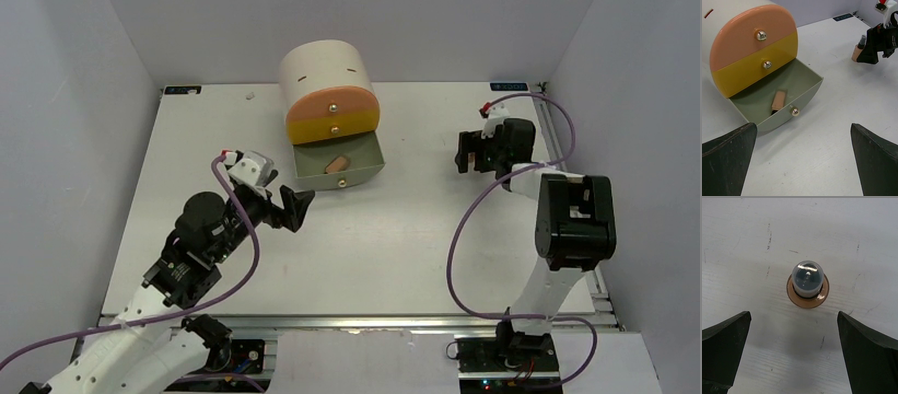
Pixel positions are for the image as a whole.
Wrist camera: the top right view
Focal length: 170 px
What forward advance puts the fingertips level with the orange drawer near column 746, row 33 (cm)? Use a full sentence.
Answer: The fingertips would draw even with the orange drawer near column 746, row 33 after a forward move of 22.0 cm.
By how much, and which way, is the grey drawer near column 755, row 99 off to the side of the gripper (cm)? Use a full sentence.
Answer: The lateral offset of the grey drawer near column 755, row 99 from the gripper fingertips is 14.2 cm left.
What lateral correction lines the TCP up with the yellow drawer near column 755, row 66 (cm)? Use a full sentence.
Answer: The horizontal offset in the image from the tool tip to the yellow drawer near column 755, row 66 is 11.5 cm left.
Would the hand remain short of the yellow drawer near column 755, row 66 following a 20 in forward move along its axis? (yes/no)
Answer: No
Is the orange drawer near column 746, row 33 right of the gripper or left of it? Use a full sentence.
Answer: For alignment with the orange drawer near column 746, row 33, the direction of travel is left.
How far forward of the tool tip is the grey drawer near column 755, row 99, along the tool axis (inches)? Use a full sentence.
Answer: The gripper's remaining advance to be level with the grey drawer near column 755, row 99 is 9.1 in.
